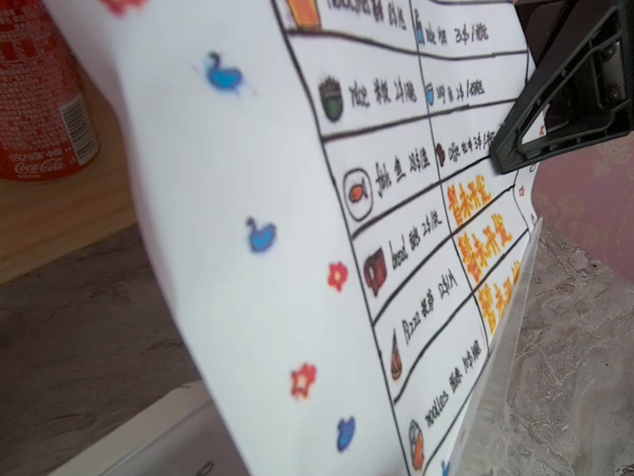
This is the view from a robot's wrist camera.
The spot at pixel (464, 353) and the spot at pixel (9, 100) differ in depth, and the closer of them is the spot at pixel (464, 353).
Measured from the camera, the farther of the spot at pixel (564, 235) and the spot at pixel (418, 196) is the spot at pixel (564, 235).
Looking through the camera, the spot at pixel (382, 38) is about five inches away.
